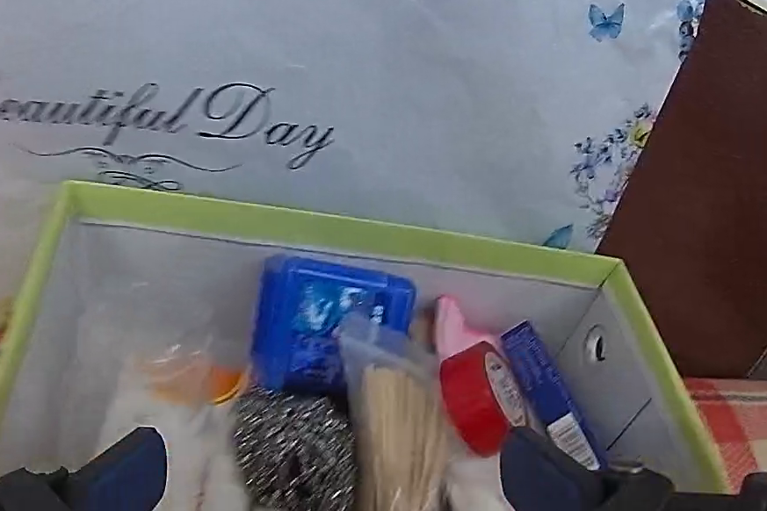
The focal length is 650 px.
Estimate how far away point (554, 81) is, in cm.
26.3
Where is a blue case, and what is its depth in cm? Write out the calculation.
Position in the image: (304, 298)
Edges: (321, 392), (343, 264)
Size in the image = √((343 - 321)² + (392 - 264)²) = 130 px
Physical size ≈ 5.1 cm
Depth = focal length × physical size / size in the image = 650 × 5.1 / 130 = 25.5 cm
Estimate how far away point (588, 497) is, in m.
0.098
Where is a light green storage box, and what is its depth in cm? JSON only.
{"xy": [206, 248], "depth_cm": 29.3}
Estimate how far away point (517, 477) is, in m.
0.126
